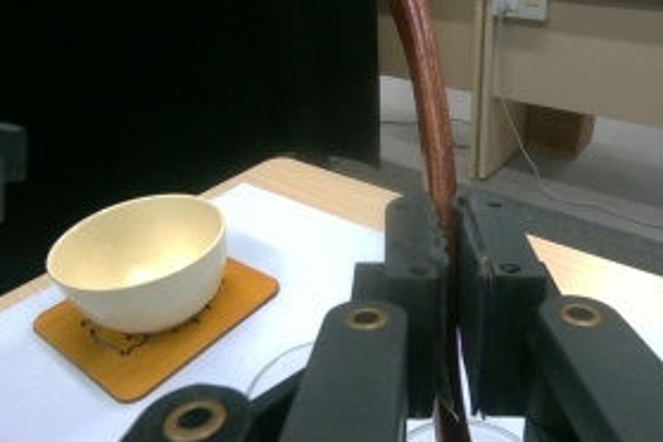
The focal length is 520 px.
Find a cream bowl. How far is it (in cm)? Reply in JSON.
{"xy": [136, 262], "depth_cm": 42.3}
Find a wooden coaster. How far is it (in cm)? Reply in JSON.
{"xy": [129, 360], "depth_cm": 35.9}
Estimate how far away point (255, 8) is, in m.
1.341
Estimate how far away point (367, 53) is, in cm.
148.2
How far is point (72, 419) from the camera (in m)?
0.323
